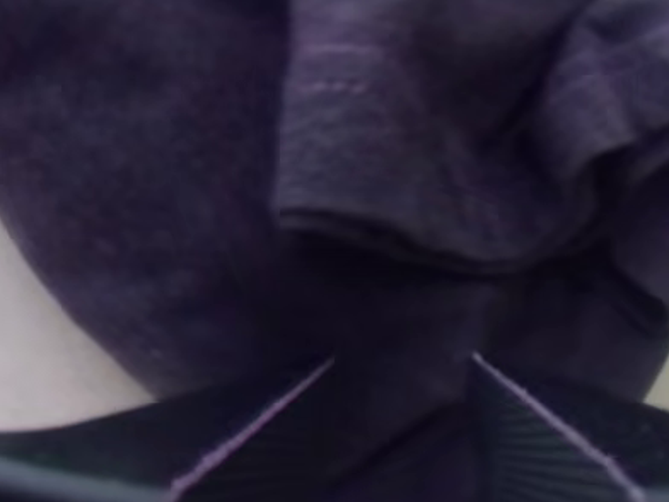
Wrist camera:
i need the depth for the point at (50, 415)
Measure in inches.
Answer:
4.4in from the camera.
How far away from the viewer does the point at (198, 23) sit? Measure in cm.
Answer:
It's roughly 11.2cm from the lens.
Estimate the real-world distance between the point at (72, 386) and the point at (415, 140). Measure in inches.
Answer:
About 3.4in, straight-line.
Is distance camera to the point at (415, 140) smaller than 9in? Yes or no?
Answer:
yes
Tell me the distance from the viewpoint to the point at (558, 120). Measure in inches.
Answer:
Somewhere near 5.1in.
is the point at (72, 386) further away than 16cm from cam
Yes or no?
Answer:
no
